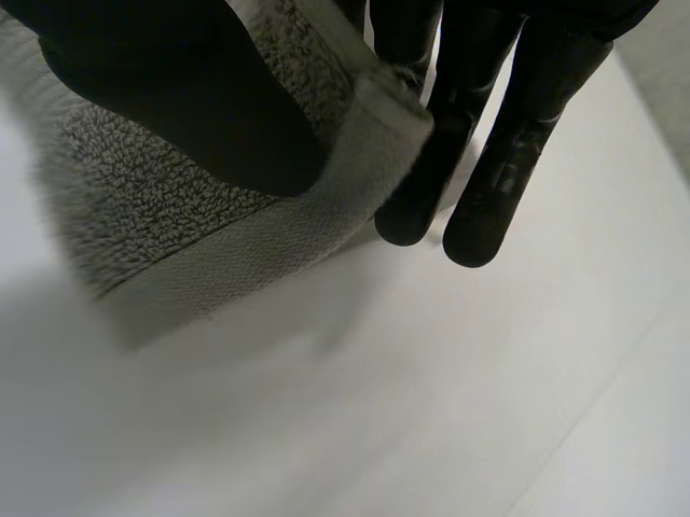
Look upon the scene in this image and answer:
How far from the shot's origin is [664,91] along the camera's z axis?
1.760 ft

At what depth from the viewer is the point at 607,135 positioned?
496 mm

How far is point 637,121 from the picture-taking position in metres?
0.534

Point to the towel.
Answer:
(162, 226)
